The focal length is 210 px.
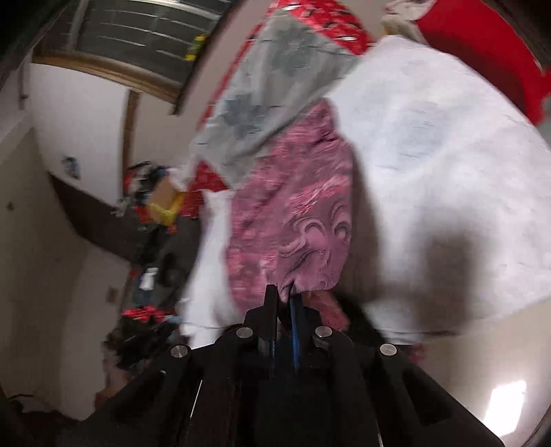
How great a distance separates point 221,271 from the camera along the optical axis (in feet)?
1.90

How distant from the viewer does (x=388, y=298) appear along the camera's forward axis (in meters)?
0.18

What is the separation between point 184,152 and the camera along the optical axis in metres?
1.17

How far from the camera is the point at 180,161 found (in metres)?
1.23

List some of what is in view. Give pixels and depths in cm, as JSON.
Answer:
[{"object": "bed", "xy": [447, 172], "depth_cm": 14.8}]

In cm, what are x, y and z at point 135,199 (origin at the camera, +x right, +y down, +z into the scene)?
(-97.2, -23.2, 117.5)

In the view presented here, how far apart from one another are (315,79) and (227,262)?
0.53 m

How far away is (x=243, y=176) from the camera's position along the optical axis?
2.476 ft

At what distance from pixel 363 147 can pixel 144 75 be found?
1.25 meters

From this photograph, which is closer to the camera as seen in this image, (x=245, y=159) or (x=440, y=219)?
(x=440, y=219)

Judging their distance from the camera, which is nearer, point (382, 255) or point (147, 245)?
point (382, 255)

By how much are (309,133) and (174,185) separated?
1.18 metres

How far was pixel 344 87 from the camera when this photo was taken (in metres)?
0.38

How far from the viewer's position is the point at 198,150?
0.74 m

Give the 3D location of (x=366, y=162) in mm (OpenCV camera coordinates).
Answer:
(114, -95, 250)

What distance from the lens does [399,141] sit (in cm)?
20.9

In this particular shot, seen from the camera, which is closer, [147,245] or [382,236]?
[382,236]

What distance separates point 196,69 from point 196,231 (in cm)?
82.0
